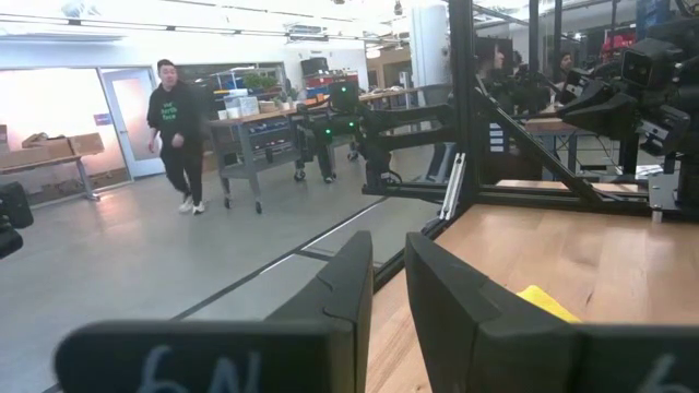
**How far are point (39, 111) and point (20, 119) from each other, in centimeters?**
23.0 centimeters.

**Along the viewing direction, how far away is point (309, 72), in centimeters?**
569.9 centimeters.

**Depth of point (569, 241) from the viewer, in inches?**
21.7 inches.

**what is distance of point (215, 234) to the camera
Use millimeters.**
3427 millimeters.

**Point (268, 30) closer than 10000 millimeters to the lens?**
Yes.

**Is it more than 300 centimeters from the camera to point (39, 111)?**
Yes.

